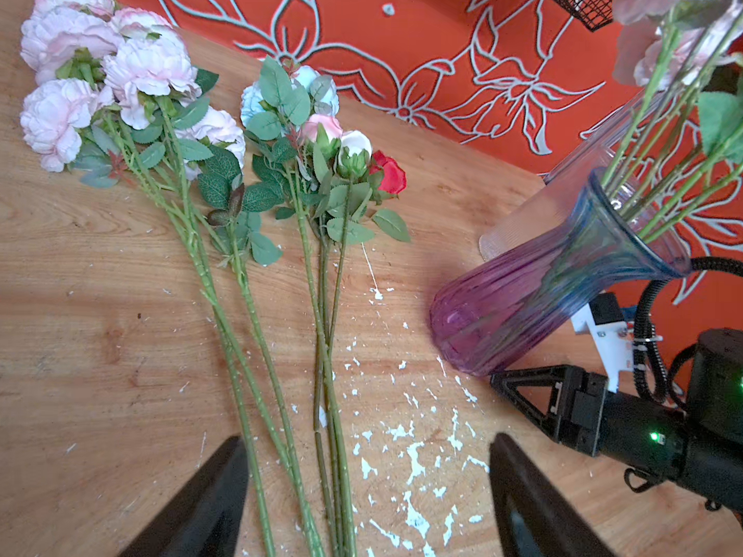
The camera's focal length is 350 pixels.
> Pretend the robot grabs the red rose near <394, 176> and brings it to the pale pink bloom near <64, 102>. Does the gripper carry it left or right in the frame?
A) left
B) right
A
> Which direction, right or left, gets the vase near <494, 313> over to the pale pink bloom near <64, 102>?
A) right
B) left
B
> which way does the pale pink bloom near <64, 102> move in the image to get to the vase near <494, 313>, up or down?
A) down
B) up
A
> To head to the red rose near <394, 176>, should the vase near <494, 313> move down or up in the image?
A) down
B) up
B
